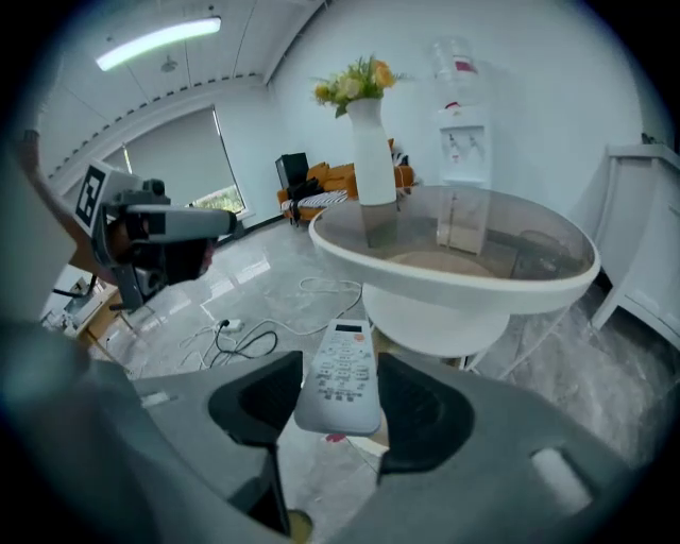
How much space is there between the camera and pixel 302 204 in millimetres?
1590

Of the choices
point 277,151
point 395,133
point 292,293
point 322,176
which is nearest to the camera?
point 292,293

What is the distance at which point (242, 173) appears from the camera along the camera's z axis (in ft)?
7.75

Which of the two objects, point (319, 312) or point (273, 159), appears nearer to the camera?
point (319, 312)

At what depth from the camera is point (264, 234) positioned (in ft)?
7.68

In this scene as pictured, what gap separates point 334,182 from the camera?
1.68 metres

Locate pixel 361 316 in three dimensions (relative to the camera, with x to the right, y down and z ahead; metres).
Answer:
(0.086, 0.186, 0.658)

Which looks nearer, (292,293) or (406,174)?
(292,293)

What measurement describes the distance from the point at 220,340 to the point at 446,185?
58.93 inches

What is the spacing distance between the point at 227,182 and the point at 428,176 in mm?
3179

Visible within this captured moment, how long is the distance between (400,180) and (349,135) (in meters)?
0.96

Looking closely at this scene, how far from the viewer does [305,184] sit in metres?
1.68

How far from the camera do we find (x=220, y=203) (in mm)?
2405

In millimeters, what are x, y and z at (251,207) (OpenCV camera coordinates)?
(-1698, -1214, 2658)

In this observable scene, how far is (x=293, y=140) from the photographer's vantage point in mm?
2289

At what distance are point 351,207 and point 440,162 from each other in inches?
32.48

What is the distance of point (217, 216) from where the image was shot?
111mm

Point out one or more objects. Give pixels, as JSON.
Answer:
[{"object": "table", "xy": [457, 270]}, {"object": "remote", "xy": [337, 394]}]
